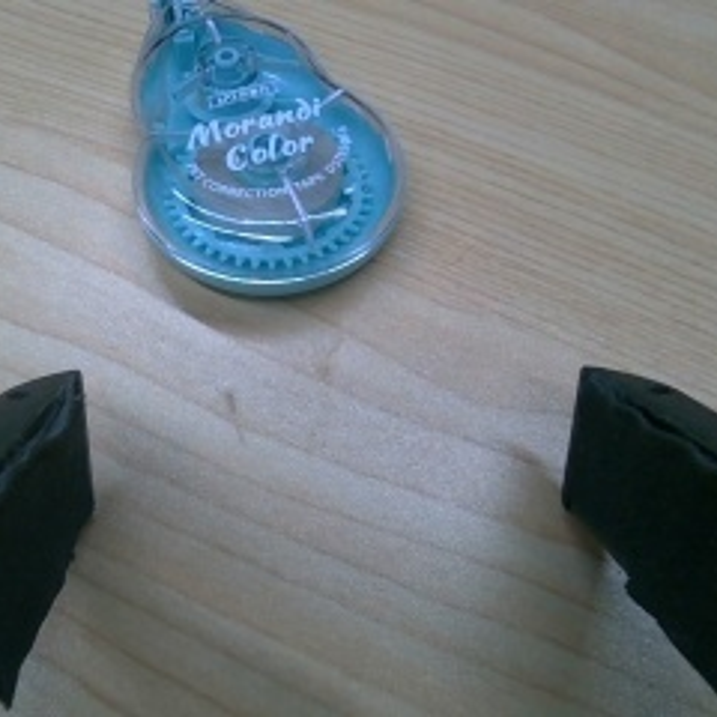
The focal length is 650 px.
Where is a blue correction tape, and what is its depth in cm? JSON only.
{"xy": [270, 171], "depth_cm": 11.9}
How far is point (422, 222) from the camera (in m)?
0.132
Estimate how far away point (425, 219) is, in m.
0.132
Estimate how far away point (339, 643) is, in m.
0.093
